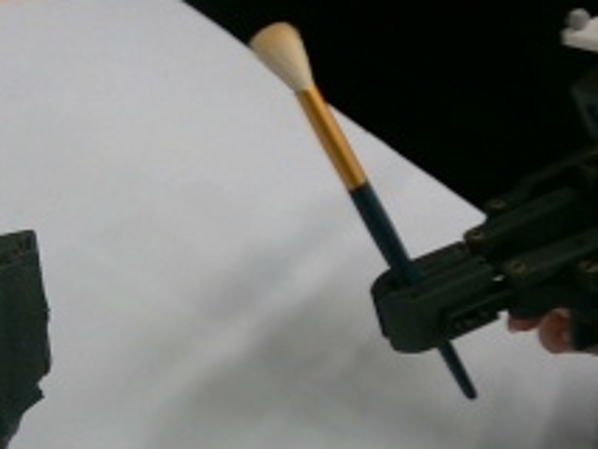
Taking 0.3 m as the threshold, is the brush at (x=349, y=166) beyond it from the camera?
Nope
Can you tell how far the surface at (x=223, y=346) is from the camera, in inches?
Approximately 11.7 in.
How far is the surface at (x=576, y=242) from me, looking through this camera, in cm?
Roughly 21.2 cm from the viewpoint.
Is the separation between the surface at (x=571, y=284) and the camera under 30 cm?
Yep
